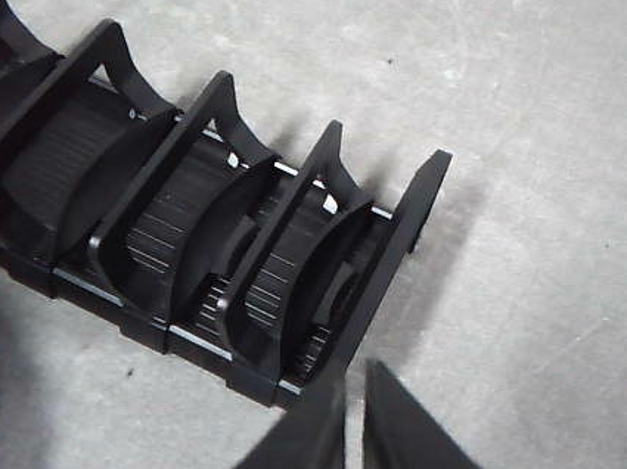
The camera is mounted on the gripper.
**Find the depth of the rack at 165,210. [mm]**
Approximately 341 millimetres

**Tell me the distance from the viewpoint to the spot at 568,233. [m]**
Approximately 0.36 metres

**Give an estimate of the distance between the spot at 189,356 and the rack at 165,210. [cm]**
Approximately 8 centimetres

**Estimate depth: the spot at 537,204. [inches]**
Approximately 15 inches

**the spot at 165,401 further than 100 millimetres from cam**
Yes

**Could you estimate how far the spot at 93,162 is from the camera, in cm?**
Approximately 33 centimetres

